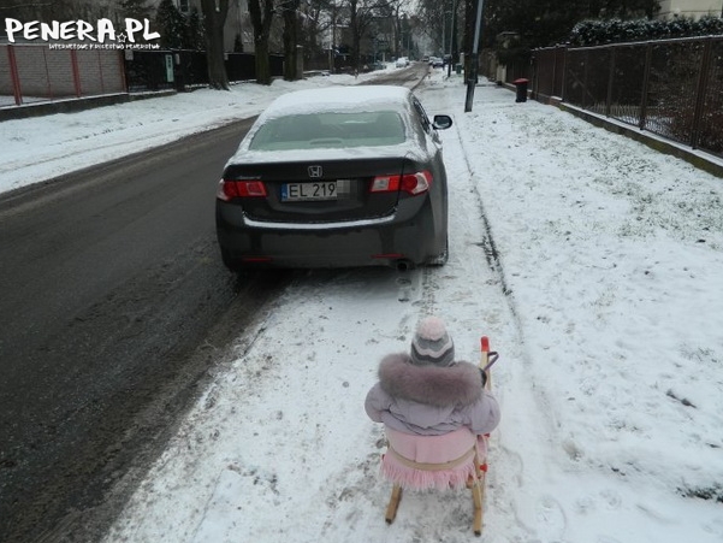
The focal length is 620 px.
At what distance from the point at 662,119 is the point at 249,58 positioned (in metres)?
33.4

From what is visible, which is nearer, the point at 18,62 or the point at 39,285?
the point at 39,285

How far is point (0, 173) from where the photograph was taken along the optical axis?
1109 cm

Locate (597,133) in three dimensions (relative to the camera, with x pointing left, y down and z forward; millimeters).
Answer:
(-4733, -2778, 12514)

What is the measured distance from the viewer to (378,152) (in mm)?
4576

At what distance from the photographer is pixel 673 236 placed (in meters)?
5.61

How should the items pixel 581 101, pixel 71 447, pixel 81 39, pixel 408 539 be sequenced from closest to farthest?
1. pixel 408 539
2. pixel 71 447
3. pixel 581 101
4. pixel 81 39

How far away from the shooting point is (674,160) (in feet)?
29.6

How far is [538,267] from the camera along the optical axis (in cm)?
518

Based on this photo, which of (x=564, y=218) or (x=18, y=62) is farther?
(x=18, y=62)

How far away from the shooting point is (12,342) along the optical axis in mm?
4279

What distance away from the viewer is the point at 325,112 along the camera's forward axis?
17.6ft

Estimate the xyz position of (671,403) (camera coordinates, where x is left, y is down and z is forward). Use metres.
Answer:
(-1.58, 0.67, 3.18)

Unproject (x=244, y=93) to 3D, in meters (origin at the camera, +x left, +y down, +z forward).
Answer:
(6.00, -9.16, 31.92)

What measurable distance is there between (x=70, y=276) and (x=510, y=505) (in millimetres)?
4470

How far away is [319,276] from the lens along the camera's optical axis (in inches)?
213

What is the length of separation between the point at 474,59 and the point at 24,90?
13557 millimetres

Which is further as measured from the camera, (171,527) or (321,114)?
(321,114)

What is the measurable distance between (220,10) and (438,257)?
1075 inches

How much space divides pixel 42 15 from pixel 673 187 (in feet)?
107

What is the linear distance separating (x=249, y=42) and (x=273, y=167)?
186 feet

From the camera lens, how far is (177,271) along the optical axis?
222 inches

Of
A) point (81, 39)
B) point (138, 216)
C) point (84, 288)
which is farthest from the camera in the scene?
point (81, 39)
